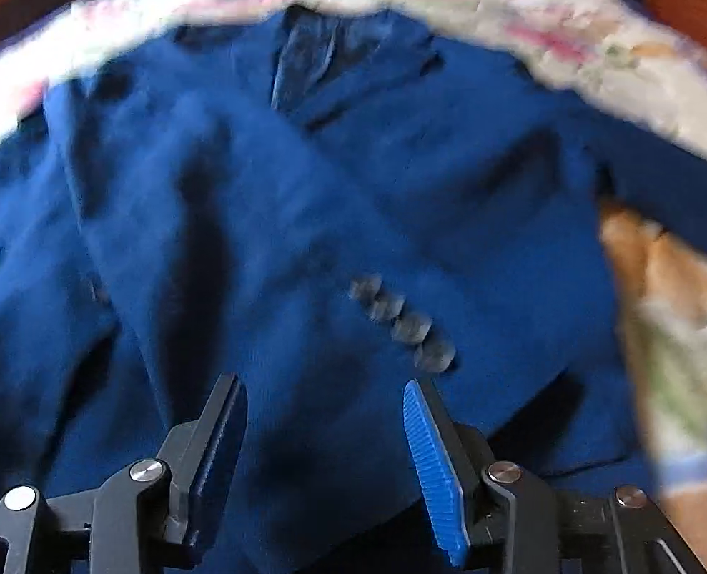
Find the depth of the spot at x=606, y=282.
Approx. 212 mm.
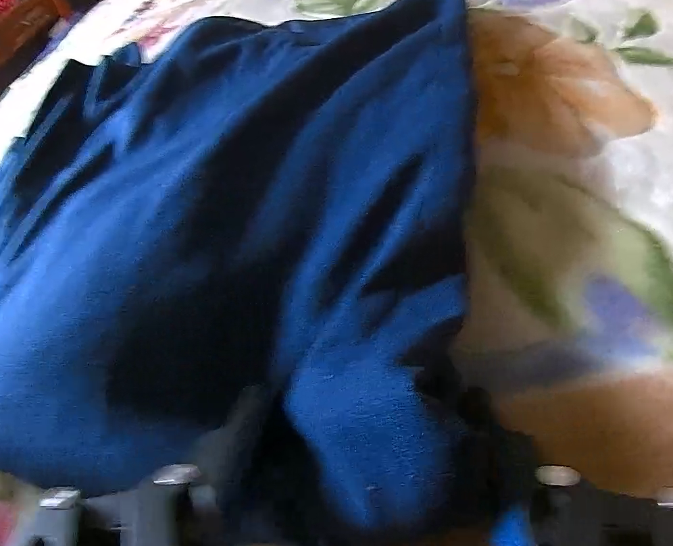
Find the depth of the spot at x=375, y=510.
Approx. 76 mm.
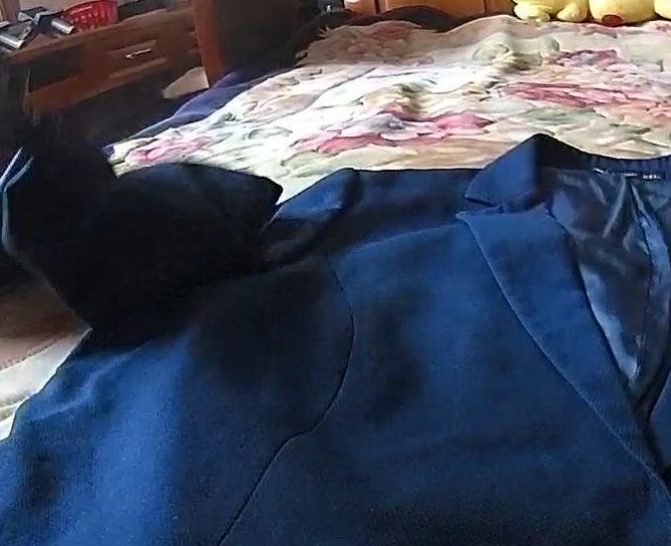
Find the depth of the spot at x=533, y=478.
Approx. 171 mm.
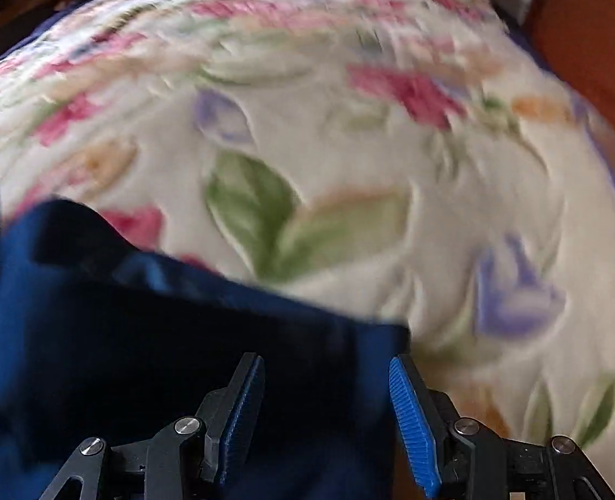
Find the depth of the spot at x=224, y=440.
Approx. 64 mm.
